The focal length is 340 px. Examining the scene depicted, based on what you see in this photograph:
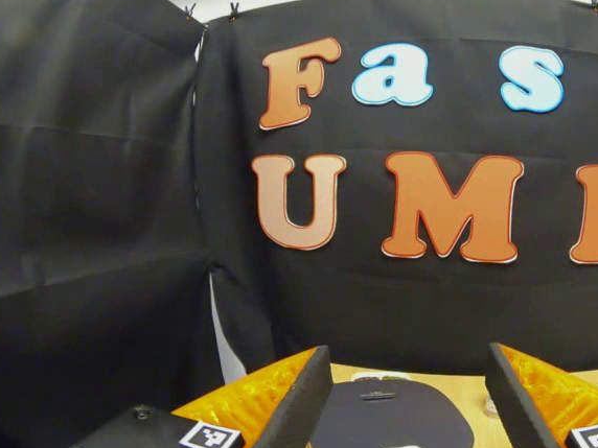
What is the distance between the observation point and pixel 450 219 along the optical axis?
2.648 feet

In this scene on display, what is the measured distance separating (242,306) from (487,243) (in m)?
0.886

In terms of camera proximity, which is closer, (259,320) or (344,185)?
(344,185)

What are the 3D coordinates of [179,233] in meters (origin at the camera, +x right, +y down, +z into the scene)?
(-0.409, 0.037, 1.083)

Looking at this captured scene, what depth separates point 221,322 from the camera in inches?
47.24

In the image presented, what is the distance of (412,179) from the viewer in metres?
0.843

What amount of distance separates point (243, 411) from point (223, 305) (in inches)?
45.84

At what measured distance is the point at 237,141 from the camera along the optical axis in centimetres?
112.2

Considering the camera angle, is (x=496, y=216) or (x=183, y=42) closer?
(x=496, y=216)

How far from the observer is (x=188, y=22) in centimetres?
105.1

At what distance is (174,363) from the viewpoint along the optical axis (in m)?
0.992

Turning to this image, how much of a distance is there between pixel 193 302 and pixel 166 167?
511mm

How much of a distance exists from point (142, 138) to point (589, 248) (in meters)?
1.360

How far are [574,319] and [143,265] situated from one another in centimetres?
126.2

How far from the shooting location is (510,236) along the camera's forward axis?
742 mm

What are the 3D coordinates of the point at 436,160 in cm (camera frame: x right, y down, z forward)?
(35.8, -19.4, 81.4)

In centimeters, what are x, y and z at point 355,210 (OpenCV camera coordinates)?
(15.9, -4.3, 92.6)

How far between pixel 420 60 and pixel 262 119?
53.6cm

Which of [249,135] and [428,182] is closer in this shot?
[428,182]

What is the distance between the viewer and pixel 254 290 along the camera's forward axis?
1.206 metres

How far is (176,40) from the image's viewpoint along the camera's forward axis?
102.3cm
